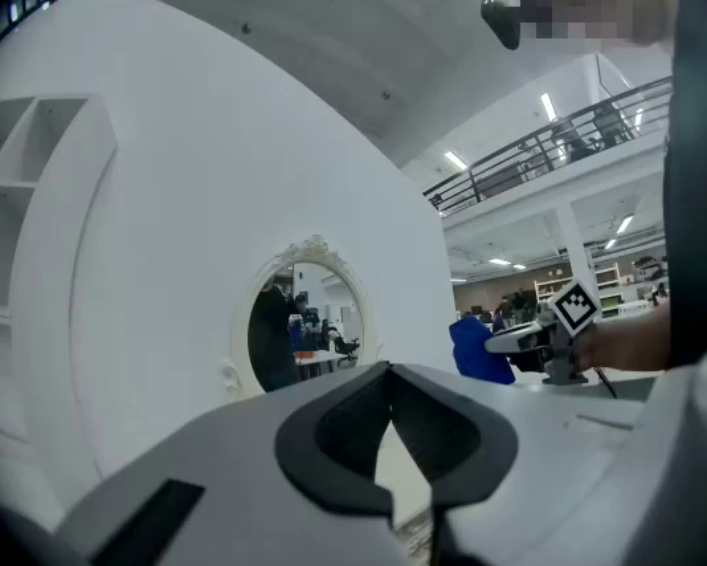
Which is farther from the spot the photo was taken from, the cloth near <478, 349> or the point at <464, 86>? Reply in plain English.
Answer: Between the cloth near <478, 349> and the point at <464, 86>, the object deeper in the scene is the point at <464, 86>.
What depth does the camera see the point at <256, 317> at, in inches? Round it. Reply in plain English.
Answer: In this image, the depth of the point at <256, 317> is roughly 26 in.
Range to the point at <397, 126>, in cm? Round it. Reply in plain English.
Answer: The distance from the camera to the point at <397, 126> is 370 cm.
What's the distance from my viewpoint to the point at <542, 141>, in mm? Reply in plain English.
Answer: The point at <542, 141> appears at a camera distance of 1829 mm.
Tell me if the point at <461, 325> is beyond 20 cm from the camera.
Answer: Yep.
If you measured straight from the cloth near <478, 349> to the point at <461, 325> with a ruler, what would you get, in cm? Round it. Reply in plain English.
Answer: In the real scene, the cloth near <478, 349> and the point at <461, 325> are separated by 5 cm, point to point.
